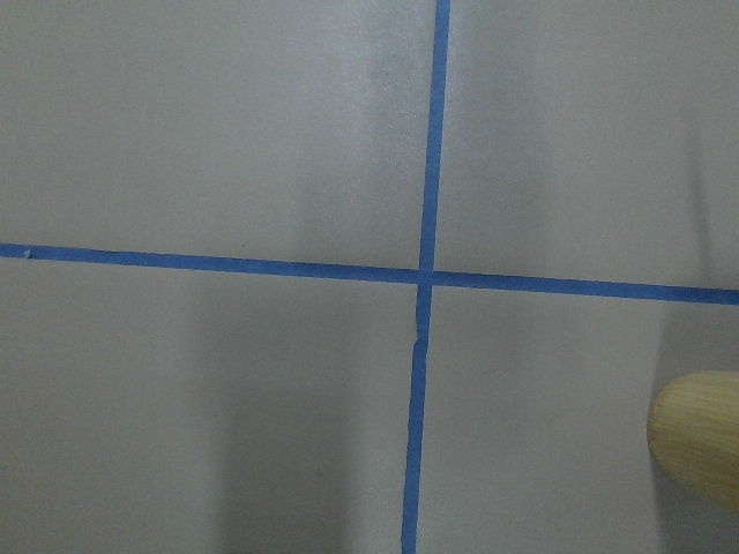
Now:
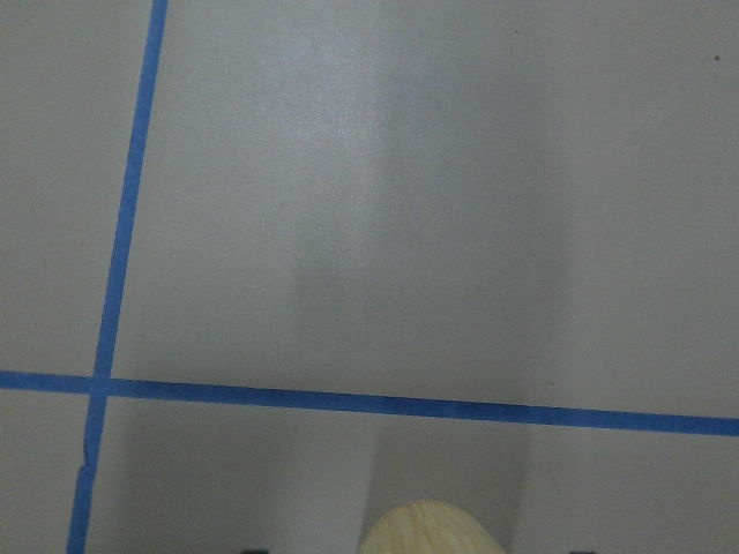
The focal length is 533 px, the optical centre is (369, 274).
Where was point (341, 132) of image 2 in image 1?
[619, 56]
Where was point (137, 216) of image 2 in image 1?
[446, 135]
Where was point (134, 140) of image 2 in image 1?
[438, 69]
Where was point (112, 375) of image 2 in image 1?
[434, 268]
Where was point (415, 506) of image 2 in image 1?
[703, 373]
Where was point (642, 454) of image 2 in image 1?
out of view
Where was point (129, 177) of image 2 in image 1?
[437, 101]
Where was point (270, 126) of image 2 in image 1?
[556, 53]
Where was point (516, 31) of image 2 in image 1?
out of view
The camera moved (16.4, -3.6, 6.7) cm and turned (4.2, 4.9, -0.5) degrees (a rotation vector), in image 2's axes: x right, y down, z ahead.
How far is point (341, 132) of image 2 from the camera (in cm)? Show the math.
Match in image 1: (619, 56)
Lens distortion: small
Without the rotation = (619, 56) rotated by (-4.2, -4.9, 0.5) degrees = (561, 109)
Disparity in x = 561 - 341 = 220 px
Pixels from centre = 561 - 369 = 192 px
Depth = (focal length × move right - pixels from centre × move ahead) / disparity = (533 × 16.4 - 192 × 6.7) / 220 = (8741.2 - 1286.4) / 220 = 7454.8 / 220 = 33.9 cm
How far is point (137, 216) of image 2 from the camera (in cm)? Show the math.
Match in image 1: (446, 135)
Lens distortion: small
Without the rotation = (446, 135) rotated by (-4.2, -4.9, 0.5) degrees = (400, 178)
Disparity in x = 400 - 137 = 263 px
Pixels from centre = 400 - 369 = 31 px
Depth = (focal length × move right - pixels from centre × move ahead) / disparity = (533 × 16.4 - 31 × 6.7) / 263 = (8741.2 - 207.7) / 263 = 8533.5 / 263 = 32.4 cm
